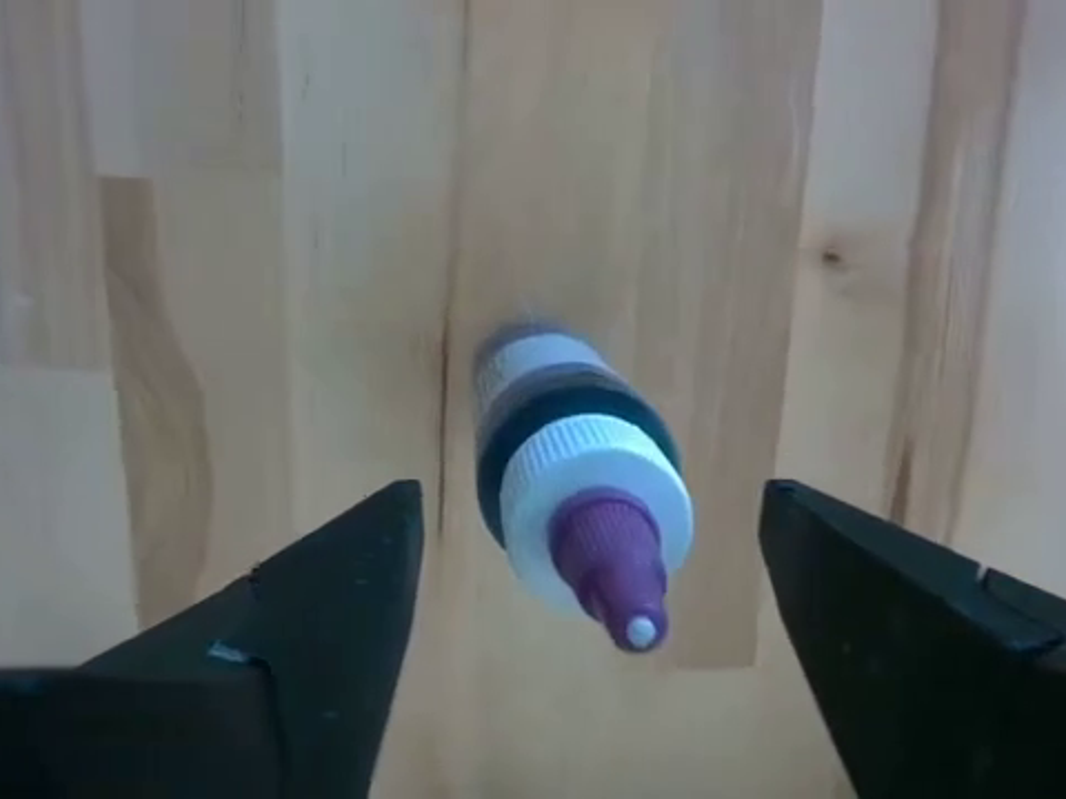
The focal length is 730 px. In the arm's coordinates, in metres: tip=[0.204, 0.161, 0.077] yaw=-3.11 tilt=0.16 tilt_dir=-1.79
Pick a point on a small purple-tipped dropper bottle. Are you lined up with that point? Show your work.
Small purple-tipped dropper bottle: pixel (574, 489)
Spot straight below the gripper: (609, 520)
Error right in the picture ≈ -0.007 m
Error up in the picture ≈ 0.008 m
Picture right, in the arm's axes = (cos(yaw), sin(yaw)) = (cos(-3.11), sin(-3.11)) = (-1.000, -0.032)
Picture up, in the arm's axes = (-sin(yaw), cos(yaw)) = (0.032, -1.000)
Move = error right × picture right + error up × picture up = -0.007 × (-1.000, -0.032) + 0.008 × (0.032, -1.000) = (0.007, -0.008) m
Goal = tip + move = (0.204, 0.161) + (0.007, -0.008) = (0.211, 0.153) m
Distance to move = √(0.007² + (-0.008)²) = 0.011 m
Lined up (within 0.02 m)? 0.011 < 0.02, so yes
